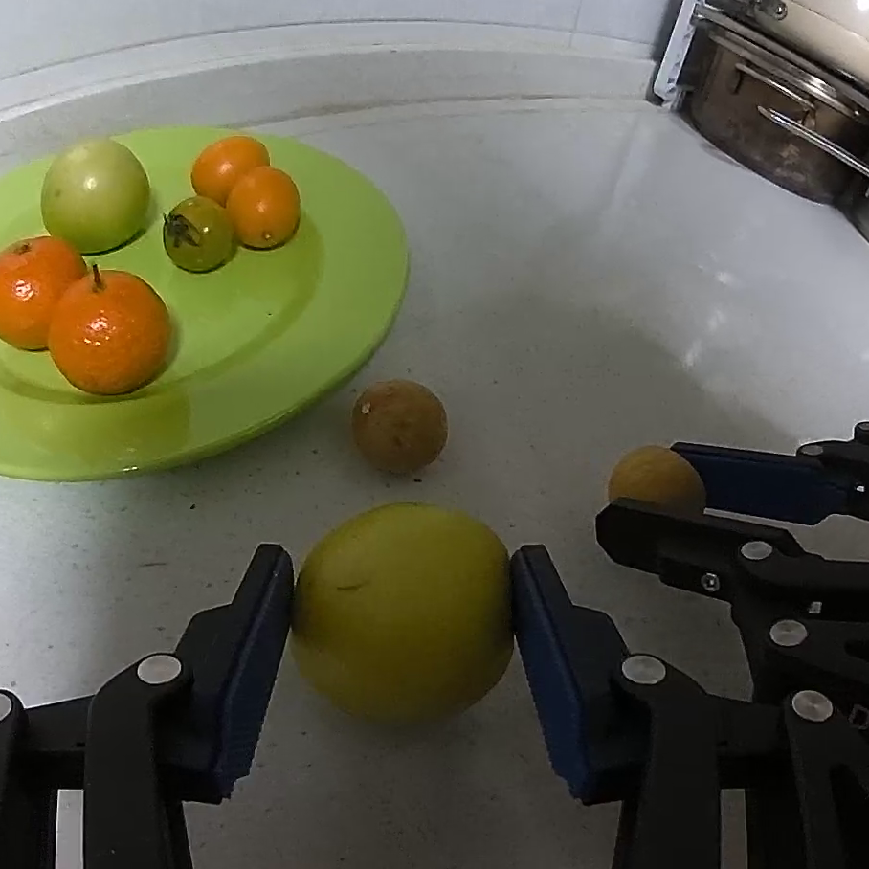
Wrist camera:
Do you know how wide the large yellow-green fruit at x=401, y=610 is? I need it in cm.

4.3 cm

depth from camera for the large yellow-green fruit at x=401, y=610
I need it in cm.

10.2 cm

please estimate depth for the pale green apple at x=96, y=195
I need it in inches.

8.1 in

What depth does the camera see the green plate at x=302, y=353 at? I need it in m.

0.191 m

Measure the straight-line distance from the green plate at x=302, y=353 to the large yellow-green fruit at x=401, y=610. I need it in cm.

10.9 cm

